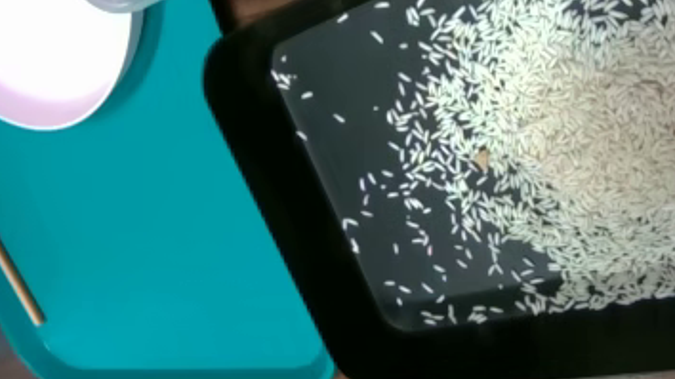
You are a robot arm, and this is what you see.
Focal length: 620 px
Q1. Q: distance between point (x=586, y=23) and point (x=592, y=292)?
A. 12.1 cm
B. 37.2 cm
C. 17.6 cm
D. 25.6 cm
A1. A

Q2. For point (x=592, y=292) and point (x=586, y=23), which is farther from the camera?
A. point (x=586, y=23)
B. point (x=592, y=292)
A2. B

Q3. Point (x=590, y=319) from point (x=656, y=126), distance?
A. 14.1 cm
B. 9.7 cm
C. 6.6 cm
A3. B

Q4. Is the distance from the camera to point (x=656, y=126) smaller than the distance from the camera to point (x=563, y=339)?
A. No
B. Yes
A4. B

Q5. What is the Euclidean distance between point (x=597, y=19) and point (x=187, y=77)?
A. 93.3 cm
B. 198.5 cm
C. 43.9 cm
D. 20.6 cm
A5. D

Q6. When you look at this picture and think about how far things are from the camera, which would you say is nearer, point (x=590, y=319) or point (x=187, y=77)?
A. point (x=590, y=319)
B. point (x=187, y=77)
A6. A

Q7. depth of point (x=597, y=19)
A. 43.1 cm
B. 23.0 cm
A7. B

